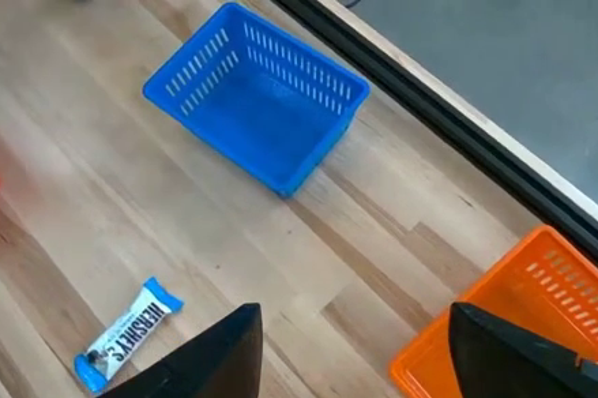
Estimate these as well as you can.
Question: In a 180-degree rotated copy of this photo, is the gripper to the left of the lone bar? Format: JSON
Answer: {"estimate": "yes"}

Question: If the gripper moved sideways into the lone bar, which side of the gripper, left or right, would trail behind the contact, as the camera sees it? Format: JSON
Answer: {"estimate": "right"}

